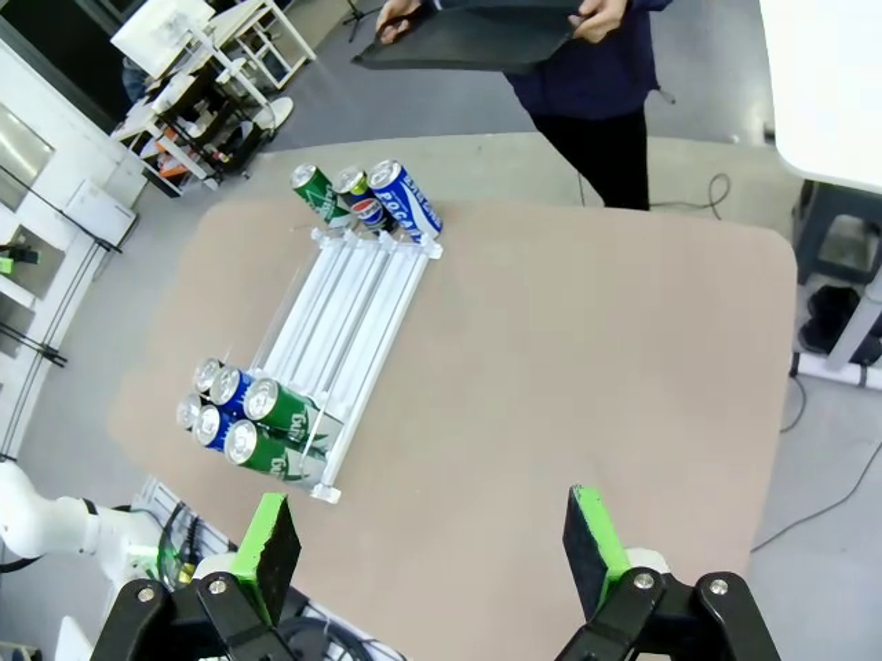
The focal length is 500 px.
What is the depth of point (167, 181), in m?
3.08
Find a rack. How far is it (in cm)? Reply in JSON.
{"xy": [332, 343], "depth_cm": 71.2}
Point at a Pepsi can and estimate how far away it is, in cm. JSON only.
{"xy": [350, 185], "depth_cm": 68.0}
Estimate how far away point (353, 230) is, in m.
0.81
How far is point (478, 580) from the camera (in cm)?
49.0
